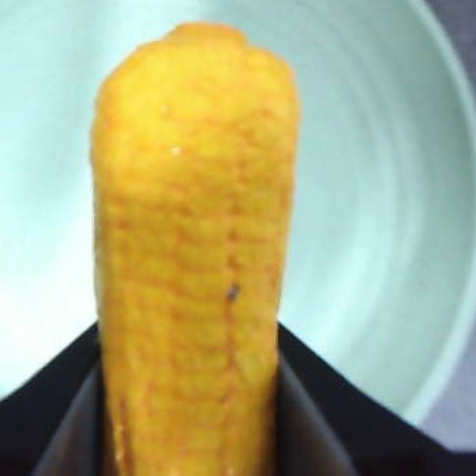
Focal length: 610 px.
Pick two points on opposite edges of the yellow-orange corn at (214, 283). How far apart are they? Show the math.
Real size ≈ 2.9 cm
Endpoints: (97, 283), (280, 283)
Apparent size = 280 - 97 = 183 px
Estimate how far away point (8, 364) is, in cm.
20.2
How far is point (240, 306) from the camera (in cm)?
9.2
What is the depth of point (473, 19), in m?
0.20
